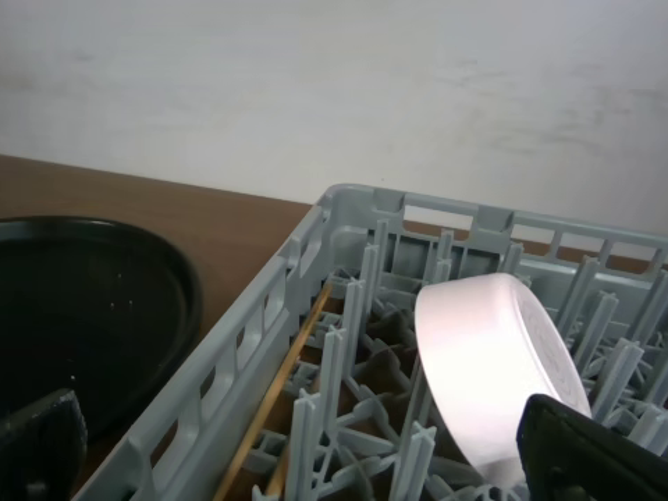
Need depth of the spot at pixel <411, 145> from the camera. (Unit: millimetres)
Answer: 582 millimetres
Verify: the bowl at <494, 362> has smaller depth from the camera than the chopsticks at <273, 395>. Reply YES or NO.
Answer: YES
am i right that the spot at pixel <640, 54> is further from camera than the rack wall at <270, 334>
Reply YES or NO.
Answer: YES
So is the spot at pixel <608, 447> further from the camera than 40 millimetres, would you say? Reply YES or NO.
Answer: YES
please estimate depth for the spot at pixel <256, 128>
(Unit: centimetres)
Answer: 61.6 centimetres
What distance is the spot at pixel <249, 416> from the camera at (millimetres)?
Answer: 264 millimetres
